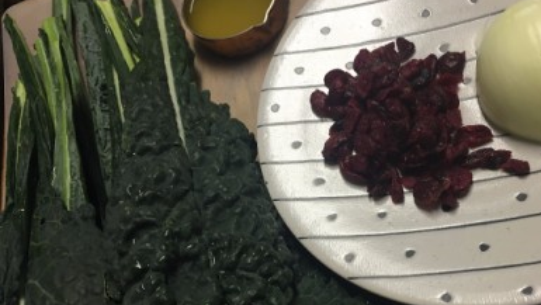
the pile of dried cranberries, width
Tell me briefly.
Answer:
Looks like 77 mm.
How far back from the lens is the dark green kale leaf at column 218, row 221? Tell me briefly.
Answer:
Somewhere near 442 mm.
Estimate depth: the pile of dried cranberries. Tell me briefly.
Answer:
It's about 454 mm away.
